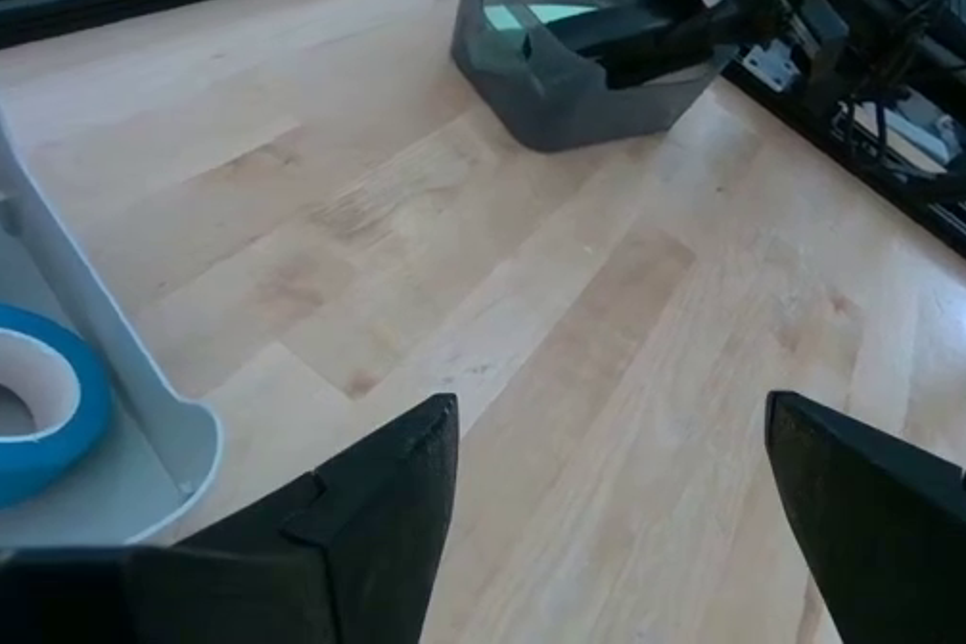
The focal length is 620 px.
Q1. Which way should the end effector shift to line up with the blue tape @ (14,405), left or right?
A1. Left.

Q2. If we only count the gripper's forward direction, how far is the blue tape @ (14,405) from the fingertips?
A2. 9.4 centimetres.

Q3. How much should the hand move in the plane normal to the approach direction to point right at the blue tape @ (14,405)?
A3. 20.0 centimetres to the left and 5.1 centimetres down.

